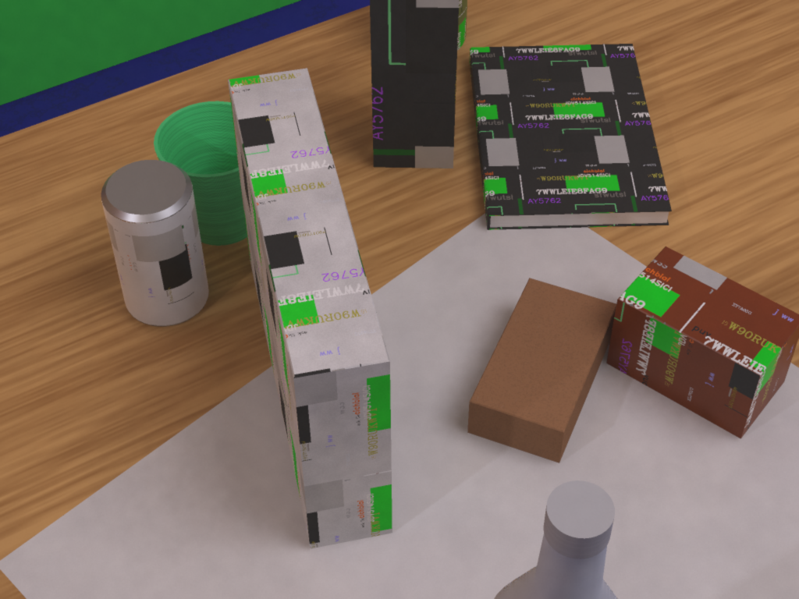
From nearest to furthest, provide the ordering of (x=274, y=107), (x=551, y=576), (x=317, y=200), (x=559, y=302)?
(x=551, y=576)
(x=317, y=200)
(x=274, y=107)
(x=559, y=302)

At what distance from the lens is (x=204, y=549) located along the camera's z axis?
0.939 m

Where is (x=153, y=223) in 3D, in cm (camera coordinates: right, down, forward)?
(-17.6, -5.4, 98.5)

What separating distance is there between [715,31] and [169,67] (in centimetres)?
142.5

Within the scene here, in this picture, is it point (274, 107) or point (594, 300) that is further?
point (594, 300)

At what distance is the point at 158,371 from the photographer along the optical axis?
1.043m

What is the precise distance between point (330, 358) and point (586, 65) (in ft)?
1.824

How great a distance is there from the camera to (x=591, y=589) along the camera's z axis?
63.1cm

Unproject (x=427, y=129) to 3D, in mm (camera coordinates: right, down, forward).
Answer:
(24, -143, 1158)

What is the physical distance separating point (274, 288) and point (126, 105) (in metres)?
0.470

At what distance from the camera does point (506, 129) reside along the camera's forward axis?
1199mm

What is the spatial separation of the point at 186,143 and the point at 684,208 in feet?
1.371

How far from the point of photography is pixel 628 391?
102.9cm

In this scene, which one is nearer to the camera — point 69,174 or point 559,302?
point 559,302

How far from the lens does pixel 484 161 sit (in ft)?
3.846

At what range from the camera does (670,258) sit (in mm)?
1017

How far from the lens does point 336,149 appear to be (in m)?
1.209
